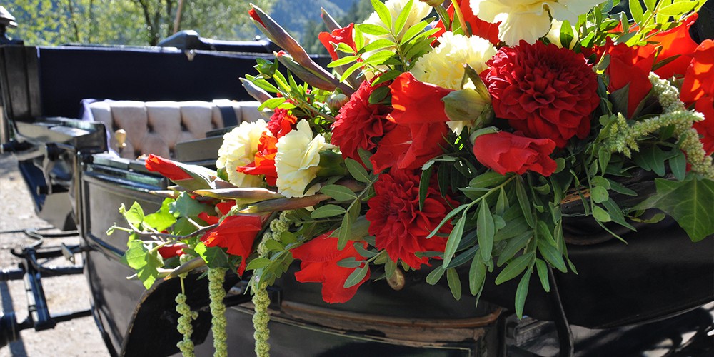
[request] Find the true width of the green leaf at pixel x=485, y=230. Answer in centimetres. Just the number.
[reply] 1.4
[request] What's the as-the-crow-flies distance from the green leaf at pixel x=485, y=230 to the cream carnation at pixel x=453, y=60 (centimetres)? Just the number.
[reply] 14.6
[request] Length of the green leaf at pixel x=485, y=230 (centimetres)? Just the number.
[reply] 4.6
